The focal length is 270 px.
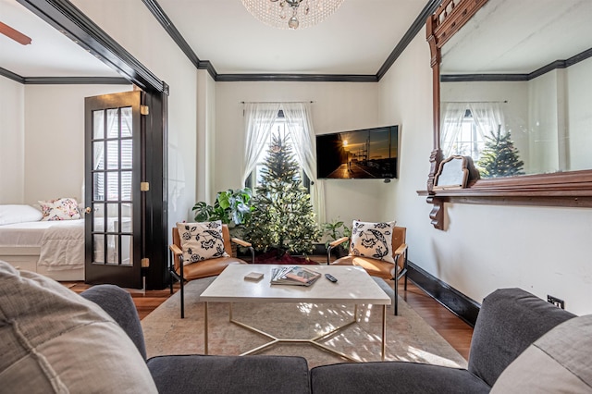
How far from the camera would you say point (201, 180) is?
4.23m

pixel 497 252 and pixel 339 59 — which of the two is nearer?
pixel 497 252

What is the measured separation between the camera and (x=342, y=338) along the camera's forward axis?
2100mm

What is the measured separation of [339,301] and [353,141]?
115 inches

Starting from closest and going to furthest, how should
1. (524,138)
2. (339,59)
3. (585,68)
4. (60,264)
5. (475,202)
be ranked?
(585,68), (524,138), (475,202), (60,264), (339,59)

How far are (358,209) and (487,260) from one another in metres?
2.59

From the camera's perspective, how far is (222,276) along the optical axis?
7.20 ft

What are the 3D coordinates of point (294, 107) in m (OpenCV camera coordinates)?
(-0.02, -1.54, 4.60)

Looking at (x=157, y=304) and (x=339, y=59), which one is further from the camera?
(x=339, y=59)

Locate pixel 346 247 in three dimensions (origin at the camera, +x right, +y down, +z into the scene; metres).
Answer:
(0.72, 0.72, 3.81)

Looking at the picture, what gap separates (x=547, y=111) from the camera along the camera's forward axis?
62.8 inches

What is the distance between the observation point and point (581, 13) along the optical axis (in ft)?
4.55

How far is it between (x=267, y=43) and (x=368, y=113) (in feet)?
6.79

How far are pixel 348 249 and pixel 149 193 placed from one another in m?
2.73

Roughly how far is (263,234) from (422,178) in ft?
7.22

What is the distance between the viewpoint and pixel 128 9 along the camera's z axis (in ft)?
8.02

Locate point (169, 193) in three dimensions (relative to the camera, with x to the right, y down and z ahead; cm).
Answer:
(-157, -4, 332)

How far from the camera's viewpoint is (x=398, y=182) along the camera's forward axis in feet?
12.7

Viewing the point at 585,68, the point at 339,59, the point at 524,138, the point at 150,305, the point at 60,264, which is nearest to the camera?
the point at 585,68

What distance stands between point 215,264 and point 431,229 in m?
2.37

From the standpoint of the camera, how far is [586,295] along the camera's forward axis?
142 cm

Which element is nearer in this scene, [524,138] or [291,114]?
[524,138]

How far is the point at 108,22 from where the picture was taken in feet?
7.15
